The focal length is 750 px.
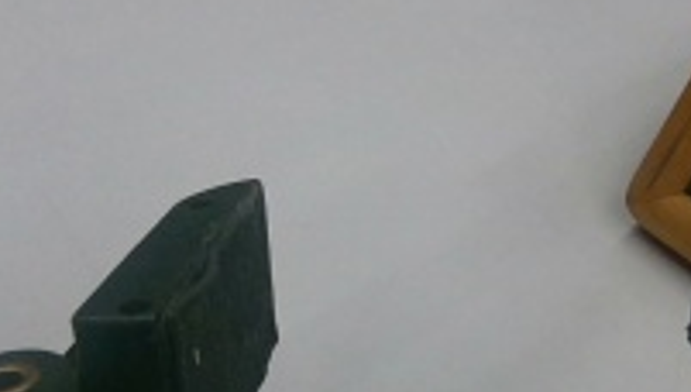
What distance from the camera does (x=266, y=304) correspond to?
109mm

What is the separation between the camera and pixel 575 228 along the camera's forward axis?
8.38 inches

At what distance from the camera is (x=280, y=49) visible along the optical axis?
0.28 metres

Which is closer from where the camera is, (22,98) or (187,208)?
(187,208)

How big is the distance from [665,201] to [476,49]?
0.11 meters

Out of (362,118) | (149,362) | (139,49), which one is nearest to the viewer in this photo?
(149,362)

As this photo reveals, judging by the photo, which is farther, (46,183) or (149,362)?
(46,183)

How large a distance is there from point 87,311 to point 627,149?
20.2cm

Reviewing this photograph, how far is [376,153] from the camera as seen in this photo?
0.24m

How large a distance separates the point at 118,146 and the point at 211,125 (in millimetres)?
29

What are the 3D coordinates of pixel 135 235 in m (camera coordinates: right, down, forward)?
(-0.057, 0.011, 0.214)

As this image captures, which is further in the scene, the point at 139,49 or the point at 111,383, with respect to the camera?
the point at 139,49

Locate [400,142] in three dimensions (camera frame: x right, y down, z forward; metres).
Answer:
(0.019, -0.017, 0.243)

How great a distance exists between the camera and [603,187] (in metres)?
0.23

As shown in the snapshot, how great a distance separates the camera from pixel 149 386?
0.07 metres

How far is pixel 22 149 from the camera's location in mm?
243

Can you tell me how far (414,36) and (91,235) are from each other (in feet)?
0.47

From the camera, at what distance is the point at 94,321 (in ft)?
0.25

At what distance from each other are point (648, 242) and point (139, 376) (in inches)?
6.76

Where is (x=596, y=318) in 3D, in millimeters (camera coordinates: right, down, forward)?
(66, 32, 188)

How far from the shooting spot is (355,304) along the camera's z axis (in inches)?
7.64

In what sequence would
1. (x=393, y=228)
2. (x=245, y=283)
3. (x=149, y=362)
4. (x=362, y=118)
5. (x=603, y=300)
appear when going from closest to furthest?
1. (x=149, y=362)
2. (x=245, y=283)
3. (x=603, y=300)
4. (x=393, y=228)
5. (x=362, y=118)
